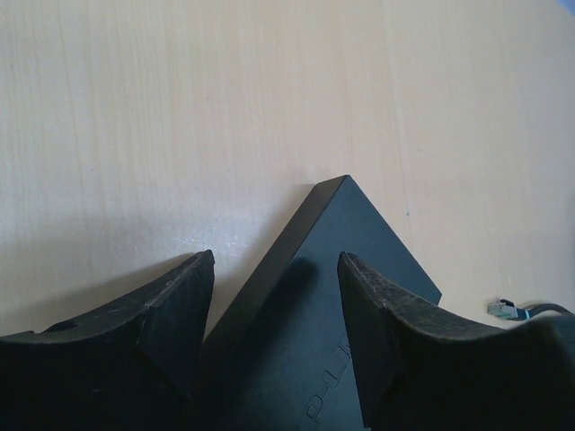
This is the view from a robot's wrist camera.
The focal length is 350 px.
* **the surface at (493, 77) camera range:** 13.5 inches
* **nearer of the surface at (546, 135) and the surface at (346, 135):** The surface at (346, 135)
* **the surface at (42, 303) camera depth:** 4.5 inches
* **distance between the surface at (346, 135) and the surface at (42, 303):** 6.7 inches
